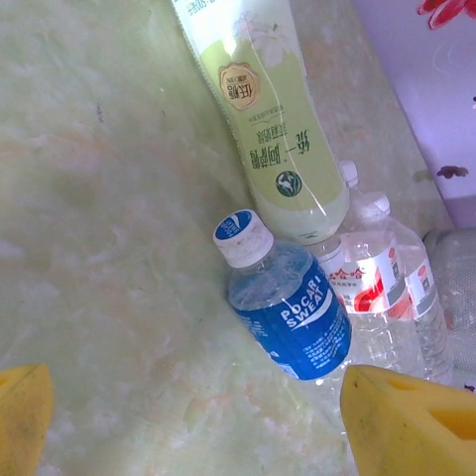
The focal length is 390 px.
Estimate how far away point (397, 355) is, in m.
0.332
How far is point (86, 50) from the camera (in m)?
0.199
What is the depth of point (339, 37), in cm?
41.0
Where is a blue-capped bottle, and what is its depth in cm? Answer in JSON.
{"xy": [283, 297], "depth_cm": 22.3}
